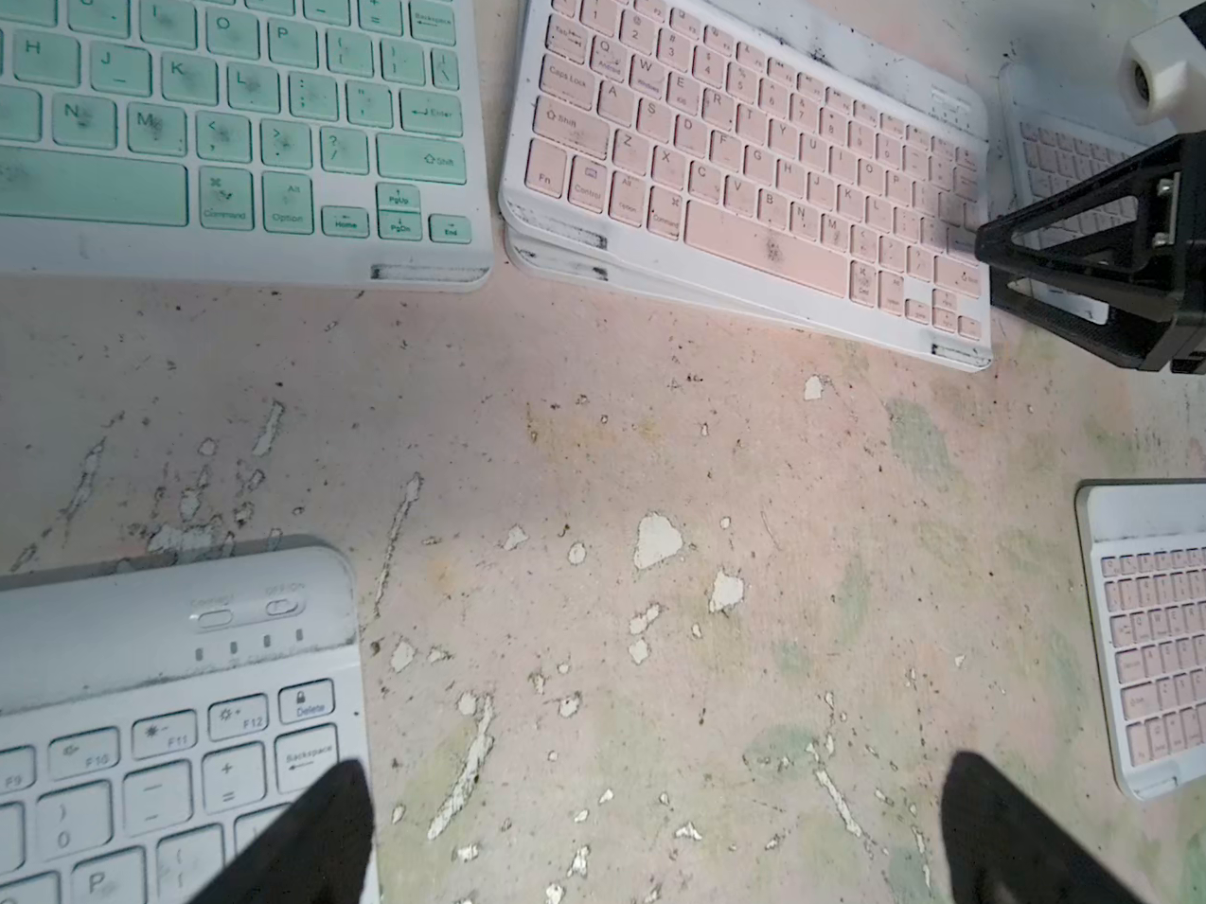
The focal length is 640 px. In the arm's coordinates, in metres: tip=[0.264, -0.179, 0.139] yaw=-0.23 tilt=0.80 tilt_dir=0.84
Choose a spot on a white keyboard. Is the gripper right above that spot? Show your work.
White keyboard: pixel (36, 752)
Spot straight below the gripper: (489, 632)
Error right in the picture ≈ -0.111 m
Error up in the picture ≈ -0.020 m
Picture right, in the arm's axes = (cos(yaw), sin(yaw)) = (cos(-0.23), sin(-0.23)) = (0.974, -0.228)
Picture up, in the arm's axes = (-sin(yaw), cos(yaw)) = (0.228, 0.974)
Move = error right × picture right + error up × picture up = -0.111 × (0.974, -0.228) + (-0.020) × (0.228, 0.974) = (-0.113, 0.006) m
New position = tip + move = (0.264, -0.179) + (-0.113, 0.006) = (0.151, -0.173) m
Distance to move = √((-0.113)² + 0.006²) = 0.113 m
Lined up (within 0.02 m)? 0.113 ≥ 0.02, so no
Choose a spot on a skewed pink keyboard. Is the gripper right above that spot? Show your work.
Skewed pink keyboard: pixel (718, 148)
Spot straight below the gripper: (489, 632)
Error right in the picture ≈ 0.080 m
Error up in the picture ≈ 0.175 m
Picture right, in the arm's axes = (cos(yaw), sin(yaw)) = (cos(-0.23), sin(-0.23)) = (0.974, -0.228)
Picture up, in the arm's axes = (-sin(yaw), cos(yaw)) = (0.228, 0.974)
Move = error right × picture right + error up × picture up = 0.080 × (0.974, -0.228) + 0.175 × (0.228, 0.974) = (0.118, 0.152) m
New position = tip + move = (0.264, -0.179) + (0.118, 0.152) = (0.382, -0.027) m
Distance to move = √(0.118² + 0.152²) = 0.192 m
Lined up (within 0.02 m)? 0.192 ≥ 0.02, so no
